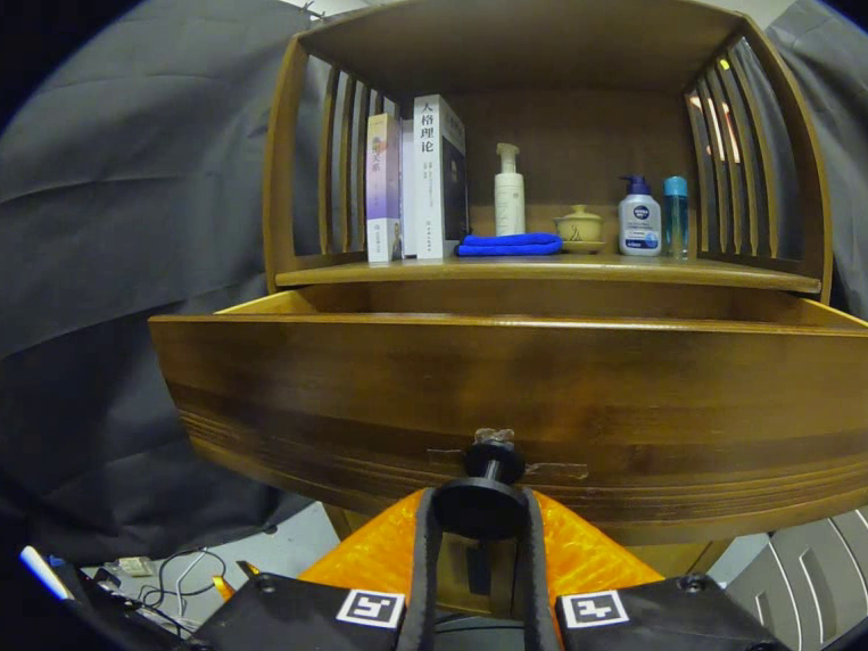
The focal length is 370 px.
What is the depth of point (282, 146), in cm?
30.1
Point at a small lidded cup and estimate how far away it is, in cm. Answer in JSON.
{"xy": [580, 228], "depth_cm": 50.5}
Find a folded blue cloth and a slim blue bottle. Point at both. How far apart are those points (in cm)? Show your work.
Folded blue cloth: pixel (510, 246), depth ~ 46.8 cm
Slim blue bottle: pixel (676, 214), depth ~ 47.3 cm
Offset in the image plane ~ 26.3 cm
Depth offset = 47.3 - 46.8 = 0.5 cm
Total distance = sqrt(offset in the image plane**2 + depth offset**2) = sqrt(26.3**2 + 0.5**2) = 26.3 cm
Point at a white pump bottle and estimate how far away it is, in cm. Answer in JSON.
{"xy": [510, 194], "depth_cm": 49.9}
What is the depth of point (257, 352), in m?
0.167
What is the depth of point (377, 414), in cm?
16.4
